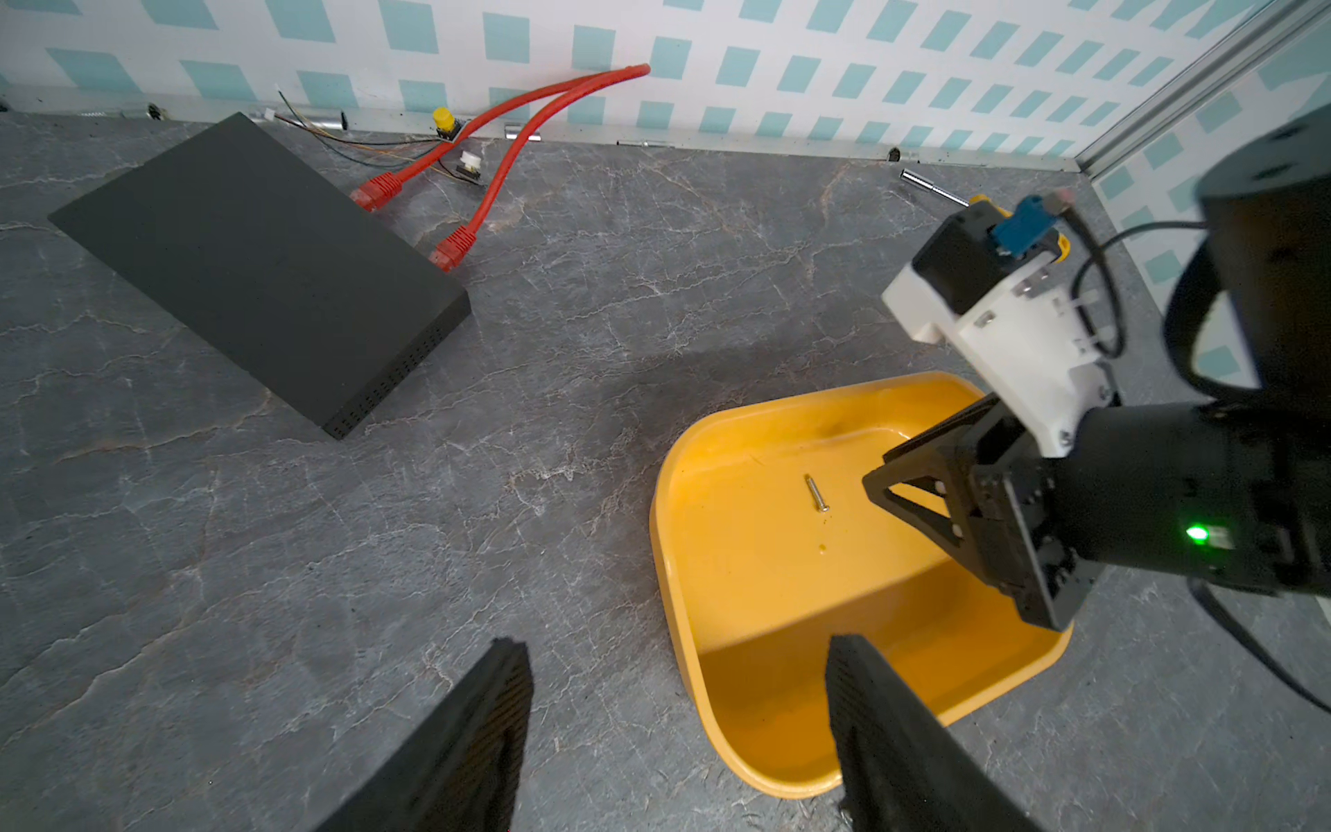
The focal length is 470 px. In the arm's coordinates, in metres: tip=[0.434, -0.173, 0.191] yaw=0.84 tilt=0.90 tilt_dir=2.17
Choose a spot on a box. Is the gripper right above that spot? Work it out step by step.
Box: pixel (757, 613)
Going straight down, the gripper lands at: (580, 633)
Offset right in the image ~ 0.104 m
Offset up in the image ~ 0.008 m
Image right, in the arm's axes = (cos(yaw), sin(yaw)) = (cos(0.84), sin(0.84)) = (0.667, 0.745)
Image up, in the arm's axes = (-sin(yaw), cos(yaw)) = (-0.745, 0.667)
Move = offset right * image right + offset up * image up = 0.104 * (0.667, 0.745) + 0.008 * (-0.745, 0.667) = (0.063, 0.083) m
Target = tip + move = (0.434, -0.173) + (0.063, 0.083) = (0.497, -0.090) m
Length of the move = sqrt(0.063**2 + 0.083**2) = 0.104 m
Lined up (within 0.02 m)? 0.104 >= 0.02, so no
